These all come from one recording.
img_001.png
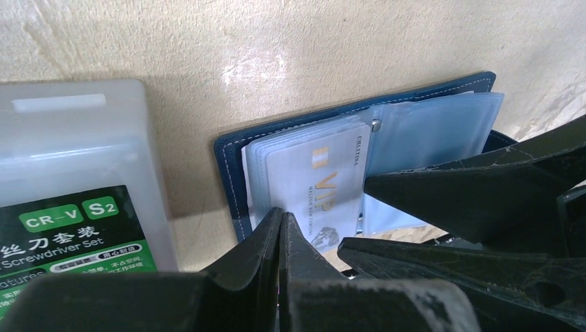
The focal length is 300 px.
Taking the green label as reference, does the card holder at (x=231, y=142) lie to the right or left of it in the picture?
right
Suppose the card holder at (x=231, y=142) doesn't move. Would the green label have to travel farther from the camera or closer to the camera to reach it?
farther
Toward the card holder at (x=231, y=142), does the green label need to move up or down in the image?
up
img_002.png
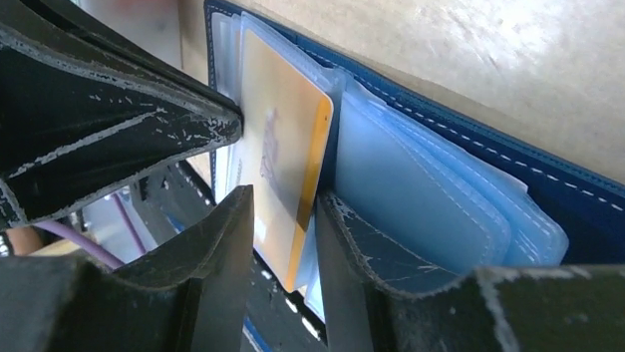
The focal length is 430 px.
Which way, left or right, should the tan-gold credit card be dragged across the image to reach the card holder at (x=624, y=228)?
right
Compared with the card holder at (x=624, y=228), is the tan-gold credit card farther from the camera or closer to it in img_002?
farther
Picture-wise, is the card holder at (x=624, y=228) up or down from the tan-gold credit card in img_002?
down
